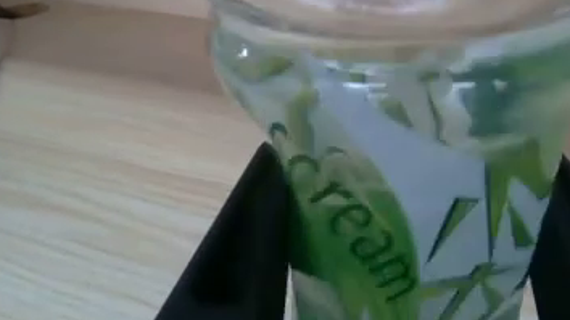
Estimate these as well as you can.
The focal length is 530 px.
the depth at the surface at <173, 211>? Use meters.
0.304 meters or so.
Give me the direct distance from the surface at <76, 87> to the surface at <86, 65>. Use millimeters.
~44 millimeters
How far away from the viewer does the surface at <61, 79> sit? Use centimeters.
Estimated at 46.3 centimeters.
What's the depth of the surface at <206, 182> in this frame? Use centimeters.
I'd estimate 32.3 centimeters.
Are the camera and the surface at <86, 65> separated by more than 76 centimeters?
nope
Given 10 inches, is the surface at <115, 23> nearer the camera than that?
nope
